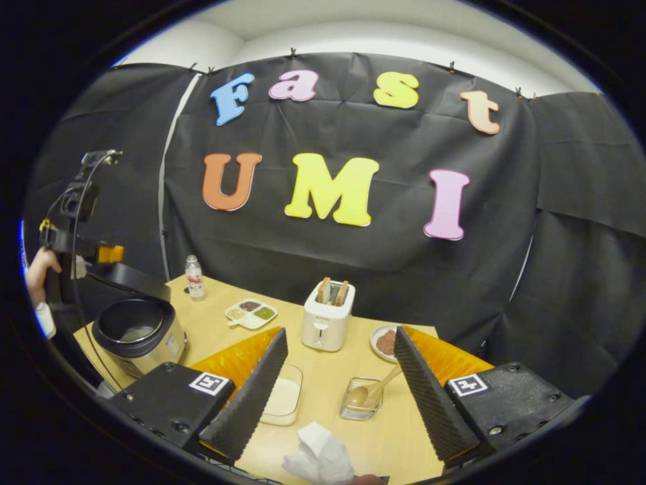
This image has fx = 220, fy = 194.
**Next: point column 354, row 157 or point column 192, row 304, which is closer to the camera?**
Point column 192, row 304.

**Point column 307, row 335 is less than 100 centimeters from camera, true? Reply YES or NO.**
YES.

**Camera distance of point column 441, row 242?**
78.9 centimeters.

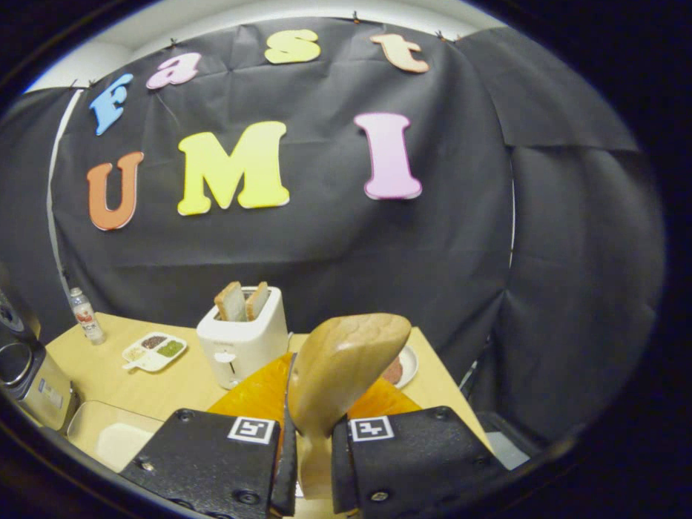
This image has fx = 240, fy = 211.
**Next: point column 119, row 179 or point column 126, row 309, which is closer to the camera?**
Point column 119, row 179.

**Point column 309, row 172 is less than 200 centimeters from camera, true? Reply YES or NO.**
YES.

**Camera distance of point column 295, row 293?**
70.3 centimeters.

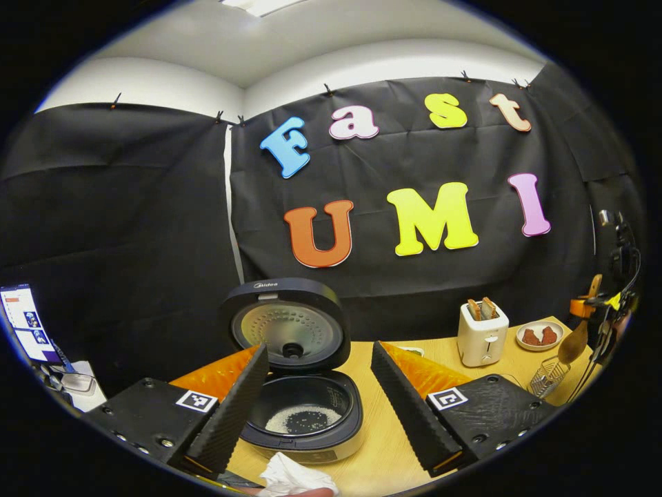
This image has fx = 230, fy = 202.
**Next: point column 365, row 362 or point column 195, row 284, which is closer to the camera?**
Point column 365, row 362.

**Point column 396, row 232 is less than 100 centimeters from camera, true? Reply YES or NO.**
YES.

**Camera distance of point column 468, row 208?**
67.1 centimeters.

